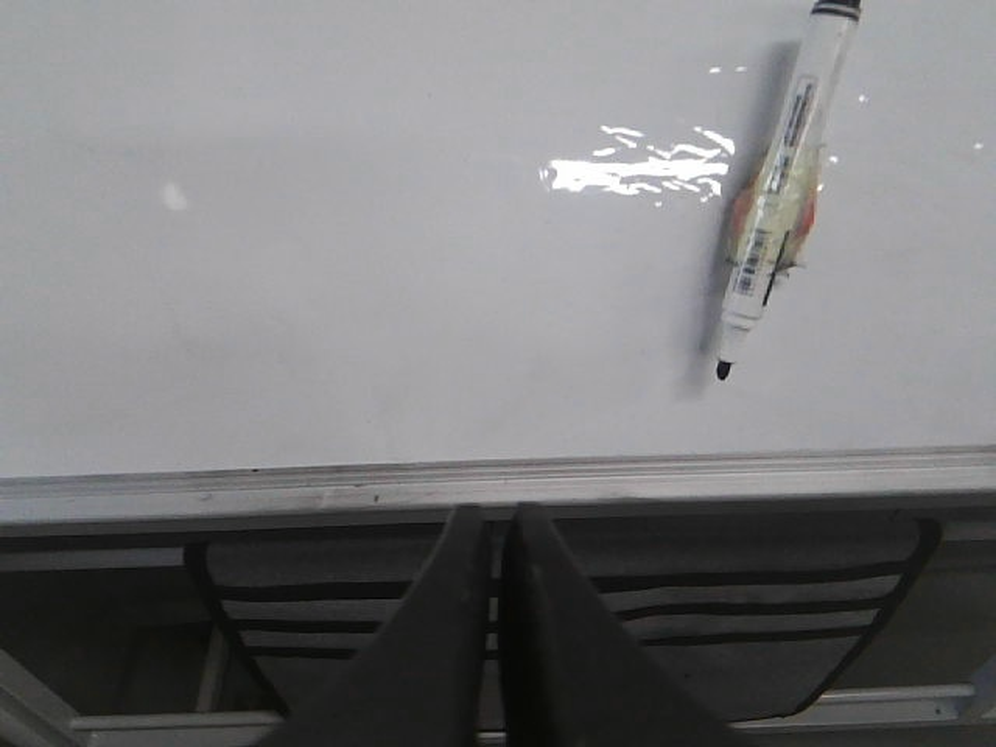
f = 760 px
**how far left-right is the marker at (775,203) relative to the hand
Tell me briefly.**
9.7 centimetres to the right, roughly.

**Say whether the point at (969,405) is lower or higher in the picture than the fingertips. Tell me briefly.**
The point at (969,405) is higher in the picture.

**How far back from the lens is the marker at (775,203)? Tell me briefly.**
That's 26.2 centimetres.

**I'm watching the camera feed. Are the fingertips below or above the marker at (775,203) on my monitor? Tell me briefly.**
In the picture, the fingertips are below the marker at (775,203).

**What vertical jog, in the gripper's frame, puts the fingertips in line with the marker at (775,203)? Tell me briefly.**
That's 2.4 centimetres up, gripper frame.

